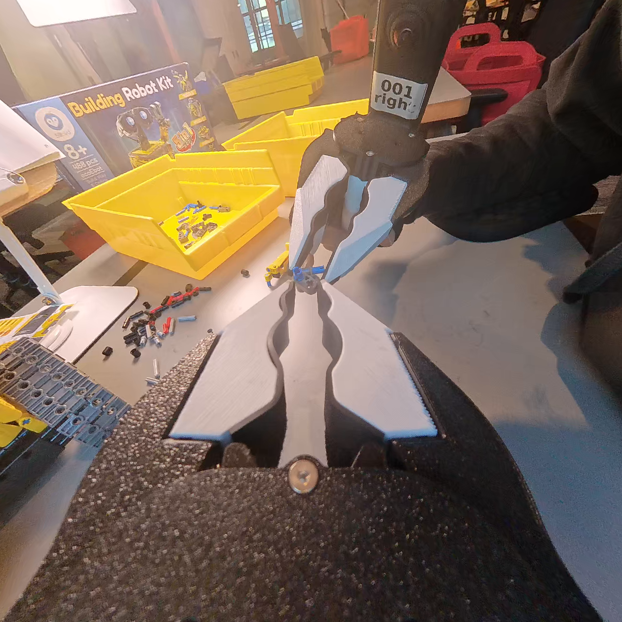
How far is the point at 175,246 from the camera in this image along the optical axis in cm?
31.3

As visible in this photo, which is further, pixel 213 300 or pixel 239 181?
pixel 239 181

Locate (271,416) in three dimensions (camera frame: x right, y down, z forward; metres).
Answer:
(-0.011, 0.028, 0.070)

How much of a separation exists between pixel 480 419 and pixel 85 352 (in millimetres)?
400

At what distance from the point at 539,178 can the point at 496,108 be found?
722 millimetres

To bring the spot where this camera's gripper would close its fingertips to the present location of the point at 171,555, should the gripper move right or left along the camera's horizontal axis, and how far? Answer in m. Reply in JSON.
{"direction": "left", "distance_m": 0.022}

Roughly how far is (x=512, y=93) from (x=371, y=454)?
109.8 cm

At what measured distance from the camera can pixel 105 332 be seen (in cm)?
33.2

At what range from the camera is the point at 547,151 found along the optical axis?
26.7 centimetres

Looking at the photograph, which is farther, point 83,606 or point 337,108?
point 337,108

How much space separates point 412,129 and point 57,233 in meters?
3.007

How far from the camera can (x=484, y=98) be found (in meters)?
0.705

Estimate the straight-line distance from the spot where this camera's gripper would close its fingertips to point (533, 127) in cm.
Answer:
30.5

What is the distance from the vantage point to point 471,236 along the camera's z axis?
12.13 inches

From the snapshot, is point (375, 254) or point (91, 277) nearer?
point (375, 254)

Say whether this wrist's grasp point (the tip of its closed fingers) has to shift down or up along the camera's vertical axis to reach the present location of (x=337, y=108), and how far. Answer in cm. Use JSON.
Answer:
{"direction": "up", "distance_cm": 39.8}

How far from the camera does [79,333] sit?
0.335 m

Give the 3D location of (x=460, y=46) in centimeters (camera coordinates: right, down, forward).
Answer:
(58.2, -103.1, 101.8)

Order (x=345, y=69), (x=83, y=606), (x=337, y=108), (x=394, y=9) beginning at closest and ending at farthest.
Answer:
(x=83, y=606) < (x=394, y=9) < (x=337, y=108) < (x=345, y=69)

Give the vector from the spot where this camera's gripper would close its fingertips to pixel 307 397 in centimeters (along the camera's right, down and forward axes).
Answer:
(-0.3, 8.6, 6.4)

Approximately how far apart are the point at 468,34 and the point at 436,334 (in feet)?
4.623

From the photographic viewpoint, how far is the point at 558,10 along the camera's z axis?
29.74 inches

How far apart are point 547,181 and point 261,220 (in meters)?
0.356

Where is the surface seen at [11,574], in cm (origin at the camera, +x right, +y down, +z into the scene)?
(-19.7, 17.4, 17.2)

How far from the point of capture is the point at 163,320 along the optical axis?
327 millimetres

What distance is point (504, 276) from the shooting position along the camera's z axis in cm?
26.3

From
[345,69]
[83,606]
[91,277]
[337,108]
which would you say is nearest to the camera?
[83,606]
